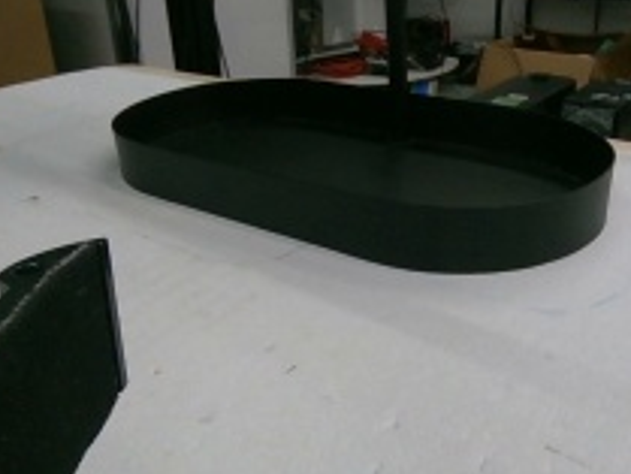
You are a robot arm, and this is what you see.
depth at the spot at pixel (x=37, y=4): 197.1 cm
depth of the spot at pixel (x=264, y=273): 27.8 cm
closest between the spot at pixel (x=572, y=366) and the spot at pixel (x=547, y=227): the spot at pixel (x=572, y=366)
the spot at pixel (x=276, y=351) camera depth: 22.7 cm
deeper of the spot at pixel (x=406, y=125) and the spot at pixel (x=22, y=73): the spot at pixel (x=22, y=73)
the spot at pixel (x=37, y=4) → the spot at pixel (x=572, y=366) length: 210.5 cm
